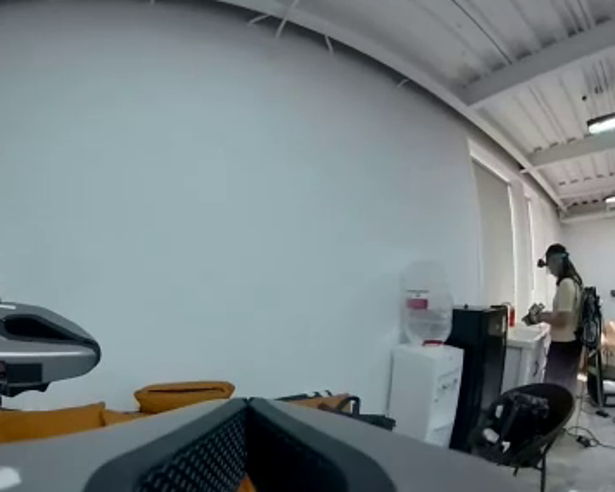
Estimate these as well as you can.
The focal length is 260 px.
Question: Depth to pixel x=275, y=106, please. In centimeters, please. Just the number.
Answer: 137.8

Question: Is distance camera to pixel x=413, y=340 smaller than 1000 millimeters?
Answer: no

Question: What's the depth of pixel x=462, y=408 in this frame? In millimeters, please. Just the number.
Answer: 1386

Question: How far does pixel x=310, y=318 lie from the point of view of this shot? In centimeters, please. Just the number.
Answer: 127.1

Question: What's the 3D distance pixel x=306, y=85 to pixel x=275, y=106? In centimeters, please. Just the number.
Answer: 31.6

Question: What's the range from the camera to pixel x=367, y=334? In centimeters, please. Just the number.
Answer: 144.9

